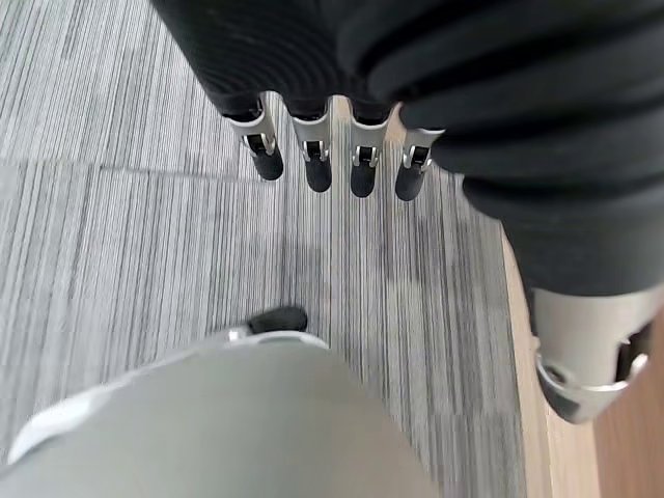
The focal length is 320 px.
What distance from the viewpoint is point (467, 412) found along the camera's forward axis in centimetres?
64.3

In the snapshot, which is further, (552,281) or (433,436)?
(433,436)

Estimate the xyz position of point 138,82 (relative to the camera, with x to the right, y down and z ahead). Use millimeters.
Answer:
(-399, -368, 647)

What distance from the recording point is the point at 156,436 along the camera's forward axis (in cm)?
15.4

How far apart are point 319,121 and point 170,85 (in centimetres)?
69.3

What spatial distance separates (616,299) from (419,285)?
62.9cm

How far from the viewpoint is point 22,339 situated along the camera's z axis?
0.515 meters

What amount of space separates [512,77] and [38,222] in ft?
2.436

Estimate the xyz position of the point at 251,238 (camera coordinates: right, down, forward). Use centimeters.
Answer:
(-17.0, -5.8, 62.5)

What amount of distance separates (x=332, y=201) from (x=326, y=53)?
2.014 ft

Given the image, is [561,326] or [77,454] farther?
[77,454]

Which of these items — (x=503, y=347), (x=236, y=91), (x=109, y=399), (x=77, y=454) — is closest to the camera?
(x=236, y=91)

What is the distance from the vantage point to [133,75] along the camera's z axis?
64.8 centimetres

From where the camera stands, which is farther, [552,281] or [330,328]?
[330,328]

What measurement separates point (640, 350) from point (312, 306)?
561mm

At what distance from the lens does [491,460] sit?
2.079 feet

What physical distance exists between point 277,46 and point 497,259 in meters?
0.756

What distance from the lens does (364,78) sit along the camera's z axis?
68mm

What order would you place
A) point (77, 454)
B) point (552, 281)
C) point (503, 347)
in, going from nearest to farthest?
1. point (552, 281)
2. point (77, 454)
3. point (503, 347)

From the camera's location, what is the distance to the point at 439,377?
0.645m

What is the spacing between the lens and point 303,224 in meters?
0.653

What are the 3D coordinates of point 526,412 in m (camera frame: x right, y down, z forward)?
(0.369, 0.285, 0.651)

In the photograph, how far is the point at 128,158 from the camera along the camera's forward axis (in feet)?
2.000
